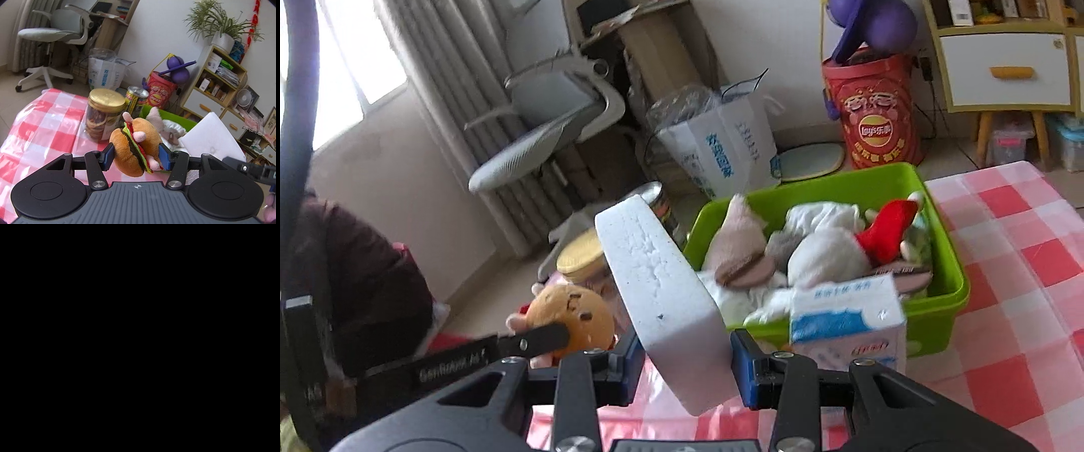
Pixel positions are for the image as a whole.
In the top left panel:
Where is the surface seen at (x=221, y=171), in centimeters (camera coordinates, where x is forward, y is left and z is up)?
(6.4, -5.3, -3.5)

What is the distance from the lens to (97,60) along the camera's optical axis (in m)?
0.94

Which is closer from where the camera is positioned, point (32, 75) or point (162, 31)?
point (32, 75)

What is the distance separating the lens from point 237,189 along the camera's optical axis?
0.145 feet

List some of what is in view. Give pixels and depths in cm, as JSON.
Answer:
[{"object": "red-and-white checked tablecloth", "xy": [44, 124], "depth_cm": 27.2}, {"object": "tan plush hamburger toy", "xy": [136, 146], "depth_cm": 13.6}, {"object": "yellow-and-black printed tin can", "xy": [136, 100], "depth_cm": 29.9}]

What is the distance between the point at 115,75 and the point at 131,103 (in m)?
0.83

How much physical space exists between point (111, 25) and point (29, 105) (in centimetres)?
112.7

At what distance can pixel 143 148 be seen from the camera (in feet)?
0.47

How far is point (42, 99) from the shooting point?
33.6cm

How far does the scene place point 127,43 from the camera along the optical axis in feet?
3.98

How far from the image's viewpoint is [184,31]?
1.00 meters

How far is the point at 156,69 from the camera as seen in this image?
121.7 centimetres

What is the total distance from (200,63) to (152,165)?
3.670ft

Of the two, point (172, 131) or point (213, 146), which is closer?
point (213, 146)

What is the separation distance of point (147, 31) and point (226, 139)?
4.268 ft

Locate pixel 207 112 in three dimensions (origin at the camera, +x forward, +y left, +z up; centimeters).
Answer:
(104.1, -63.1, 3.0)

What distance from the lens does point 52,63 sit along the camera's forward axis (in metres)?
1.22

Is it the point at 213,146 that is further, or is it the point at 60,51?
the point at 60,51
